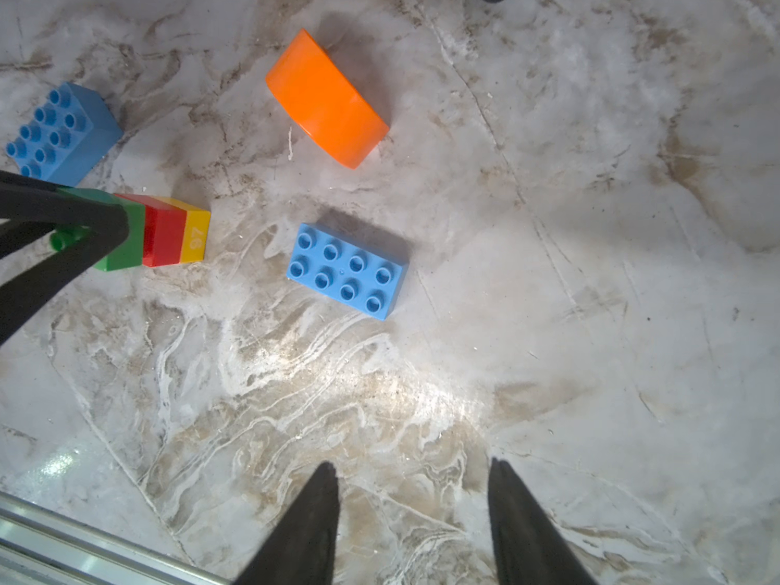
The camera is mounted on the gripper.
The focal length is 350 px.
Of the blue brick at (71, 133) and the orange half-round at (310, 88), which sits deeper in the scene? The blue brick
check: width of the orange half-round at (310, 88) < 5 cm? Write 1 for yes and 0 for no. 1
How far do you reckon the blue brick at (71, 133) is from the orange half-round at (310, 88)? 17.3 cm
